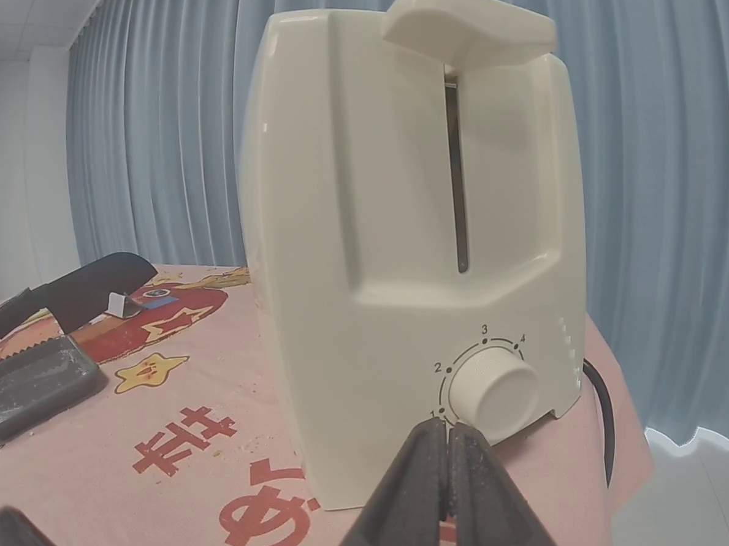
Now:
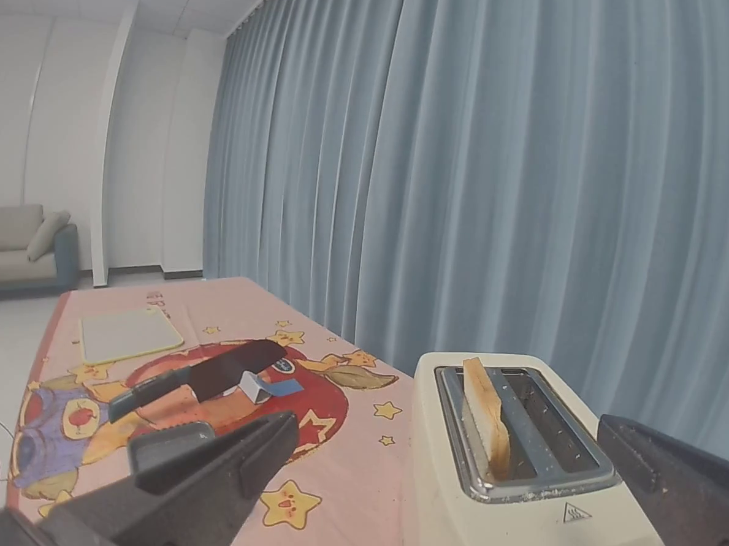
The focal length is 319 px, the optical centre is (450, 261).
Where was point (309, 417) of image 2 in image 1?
[183, 311]
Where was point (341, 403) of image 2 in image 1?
[220, 296]
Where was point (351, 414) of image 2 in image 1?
[229, 300]
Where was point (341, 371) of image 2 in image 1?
[221, 281]
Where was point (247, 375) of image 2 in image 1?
[114, 297]
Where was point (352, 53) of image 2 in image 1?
[199, 20]
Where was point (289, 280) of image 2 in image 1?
hidden
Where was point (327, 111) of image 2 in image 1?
[179, 85]
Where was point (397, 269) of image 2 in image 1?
hidden
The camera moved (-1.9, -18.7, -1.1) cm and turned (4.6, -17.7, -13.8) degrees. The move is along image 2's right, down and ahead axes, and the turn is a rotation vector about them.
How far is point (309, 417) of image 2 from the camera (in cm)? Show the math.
In image 1: (183, 311)
Lens distortion: too large to triangulate
Depth ≈ 37.9 cm
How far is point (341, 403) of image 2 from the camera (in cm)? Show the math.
In image 1: (220, 296)
Lens distortion: too large to triangulate
Depth ≈ 42.6 cm
